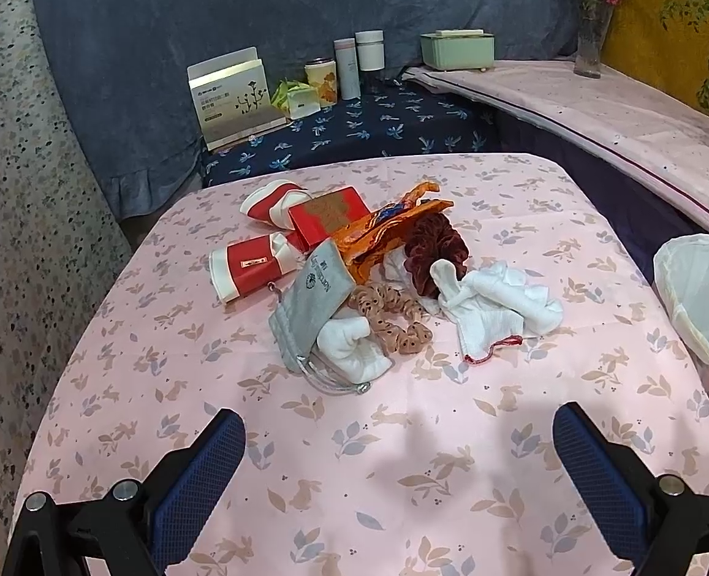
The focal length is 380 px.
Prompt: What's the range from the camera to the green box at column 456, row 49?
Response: 87.5 centimeters.

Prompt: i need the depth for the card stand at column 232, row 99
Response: 91.1 centimeters.

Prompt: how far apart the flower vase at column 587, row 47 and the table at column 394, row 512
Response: 136.2 centimeters.

